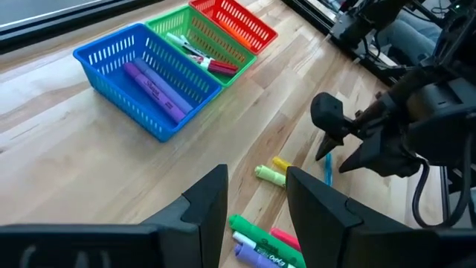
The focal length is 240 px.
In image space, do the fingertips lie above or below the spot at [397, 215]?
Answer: Above
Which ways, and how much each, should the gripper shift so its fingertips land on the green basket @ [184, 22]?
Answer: Left: 11.0 centimeters; up: 9.9 centimeters; forward: 37.2 centimeters
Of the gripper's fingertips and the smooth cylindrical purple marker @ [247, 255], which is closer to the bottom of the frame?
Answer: The smooth cylindrical purple marker @ [247, 255]
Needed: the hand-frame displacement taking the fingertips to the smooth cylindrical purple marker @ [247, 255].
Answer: Left: 0.2 centimeters; down: 17.5 centimeters; forward: 12.2 centimeters
